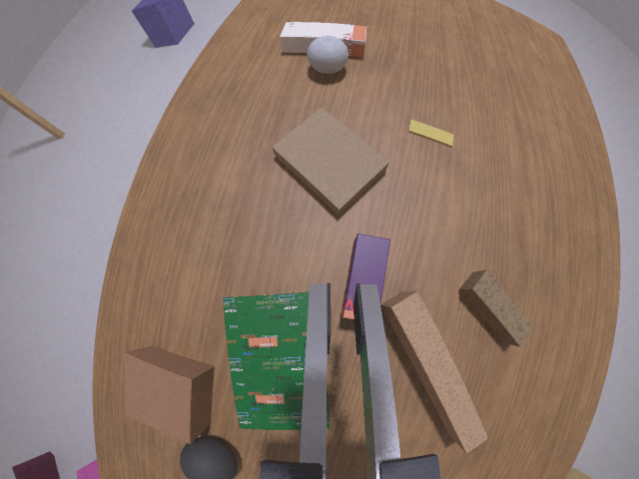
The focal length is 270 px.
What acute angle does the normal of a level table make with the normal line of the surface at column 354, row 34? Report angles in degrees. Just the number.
1
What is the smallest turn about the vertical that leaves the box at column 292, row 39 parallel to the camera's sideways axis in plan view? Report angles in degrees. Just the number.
8
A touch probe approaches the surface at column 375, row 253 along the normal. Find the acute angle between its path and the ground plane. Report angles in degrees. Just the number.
90
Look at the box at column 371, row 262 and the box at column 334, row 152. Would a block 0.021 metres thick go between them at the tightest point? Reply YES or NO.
YES
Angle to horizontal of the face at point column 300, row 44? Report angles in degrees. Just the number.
90
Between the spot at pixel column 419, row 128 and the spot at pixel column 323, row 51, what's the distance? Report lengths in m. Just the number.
0.158
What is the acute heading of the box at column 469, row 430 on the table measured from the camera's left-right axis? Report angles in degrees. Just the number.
62
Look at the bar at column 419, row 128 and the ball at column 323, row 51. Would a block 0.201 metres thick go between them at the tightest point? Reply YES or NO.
NO
